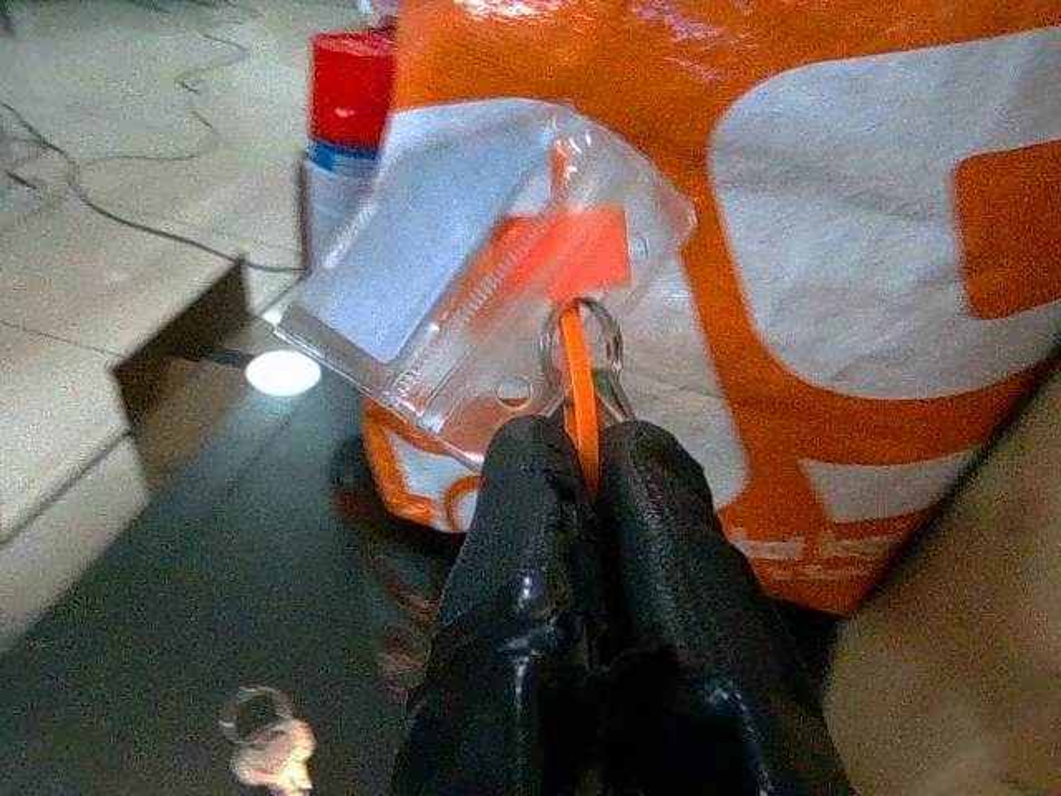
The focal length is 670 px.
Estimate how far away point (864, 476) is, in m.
0.27
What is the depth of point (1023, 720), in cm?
17.6
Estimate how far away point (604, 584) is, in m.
0.07
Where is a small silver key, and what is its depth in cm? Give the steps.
Pixel: (271, 755)
Edges: (231, 741), (314, 741)
Size in the image = 314 - 231 = 83 px
Physical size ≈ 3.3 cm
Distance from the camera = focal length · physical size / size in the image = 670 · 3.3 / 83 = 26.6 cm
